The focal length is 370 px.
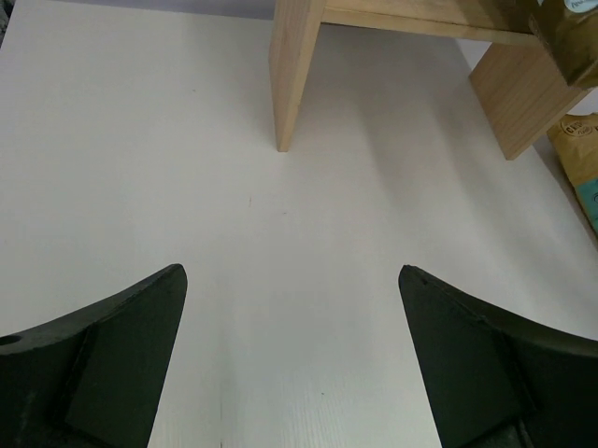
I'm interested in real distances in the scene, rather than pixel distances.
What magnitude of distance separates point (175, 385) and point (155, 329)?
0.284 m

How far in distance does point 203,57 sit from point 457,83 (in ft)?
1.503

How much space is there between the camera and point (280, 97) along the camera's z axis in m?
0.498

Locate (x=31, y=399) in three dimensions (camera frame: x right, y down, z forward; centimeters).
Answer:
(-4.7, 3.0, 6.3)

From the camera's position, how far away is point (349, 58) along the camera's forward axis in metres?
0.648

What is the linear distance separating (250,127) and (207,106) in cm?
7.1

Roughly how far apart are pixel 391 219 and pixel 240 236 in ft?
0.677

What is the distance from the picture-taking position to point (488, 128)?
63.0cm

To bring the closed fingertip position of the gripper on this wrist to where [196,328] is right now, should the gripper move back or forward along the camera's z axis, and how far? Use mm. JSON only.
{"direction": "forward", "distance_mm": 239}

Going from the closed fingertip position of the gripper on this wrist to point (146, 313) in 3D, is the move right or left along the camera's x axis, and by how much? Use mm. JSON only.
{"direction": "left", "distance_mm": 44}

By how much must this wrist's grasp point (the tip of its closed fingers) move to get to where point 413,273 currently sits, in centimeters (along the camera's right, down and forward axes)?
(4.5, -0.2, -1.1)

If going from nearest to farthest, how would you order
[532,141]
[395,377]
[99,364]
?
[99,364]
[395,377]
[532,141]

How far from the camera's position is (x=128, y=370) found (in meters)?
0.098

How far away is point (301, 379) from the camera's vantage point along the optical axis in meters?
0.384

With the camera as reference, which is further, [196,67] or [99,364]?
[196,67]

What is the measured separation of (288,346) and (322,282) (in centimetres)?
8.7

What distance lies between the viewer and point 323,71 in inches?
24.33

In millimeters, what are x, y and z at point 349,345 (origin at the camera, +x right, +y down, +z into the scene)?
(56, 134, 410)

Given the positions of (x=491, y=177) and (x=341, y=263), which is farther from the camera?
(x=491, y=177)

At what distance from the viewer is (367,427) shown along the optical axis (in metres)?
0.374

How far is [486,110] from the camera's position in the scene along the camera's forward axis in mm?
641

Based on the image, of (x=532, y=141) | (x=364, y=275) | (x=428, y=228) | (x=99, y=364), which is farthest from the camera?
(x=532, y=141)

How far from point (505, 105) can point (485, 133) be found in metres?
0.052

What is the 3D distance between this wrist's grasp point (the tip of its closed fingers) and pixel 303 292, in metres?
0.285

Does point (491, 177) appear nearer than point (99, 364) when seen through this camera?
No

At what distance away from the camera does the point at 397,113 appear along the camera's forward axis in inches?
23.76

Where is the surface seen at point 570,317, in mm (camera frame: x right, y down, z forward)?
(361, 121, 482)
